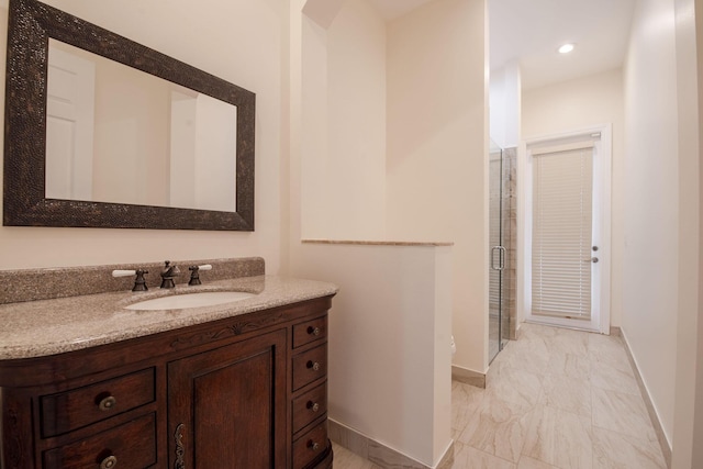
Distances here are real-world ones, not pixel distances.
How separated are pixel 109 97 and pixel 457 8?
8.36ft

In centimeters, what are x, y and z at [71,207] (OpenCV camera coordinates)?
(-106, -10, 113)

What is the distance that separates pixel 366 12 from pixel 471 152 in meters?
1.53

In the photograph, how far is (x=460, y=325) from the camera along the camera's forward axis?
2430 millimetres

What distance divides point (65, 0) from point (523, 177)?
13.3 feet

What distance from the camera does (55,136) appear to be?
110 cm

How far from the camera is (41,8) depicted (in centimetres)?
105

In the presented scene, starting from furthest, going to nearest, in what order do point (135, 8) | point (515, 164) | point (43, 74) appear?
point (515, 164) > point (135, 8) > point (43, 74)

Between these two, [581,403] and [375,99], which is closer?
[581,403]

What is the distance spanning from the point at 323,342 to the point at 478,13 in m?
2.66

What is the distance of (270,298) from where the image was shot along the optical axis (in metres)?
1.11

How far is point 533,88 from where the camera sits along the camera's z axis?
400 cm

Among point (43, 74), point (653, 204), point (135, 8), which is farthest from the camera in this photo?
point (653, 204)

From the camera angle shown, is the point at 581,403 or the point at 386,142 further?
the point at 386,142

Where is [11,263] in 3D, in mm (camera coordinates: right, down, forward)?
(-1165, 98, 1021)

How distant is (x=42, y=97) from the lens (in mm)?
1065

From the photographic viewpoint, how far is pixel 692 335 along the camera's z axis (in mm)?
1104

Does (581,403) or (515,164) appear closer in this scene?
(581,403)

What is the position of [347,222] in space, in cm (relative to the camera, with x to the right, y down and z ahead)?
(-3, -9, 234)

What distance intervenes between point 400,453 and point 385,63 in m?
3.04

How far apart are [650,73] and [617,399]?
7.51ft

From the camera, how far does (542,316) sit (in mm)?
3994

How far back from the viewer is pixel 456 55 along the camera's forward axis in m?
2.43
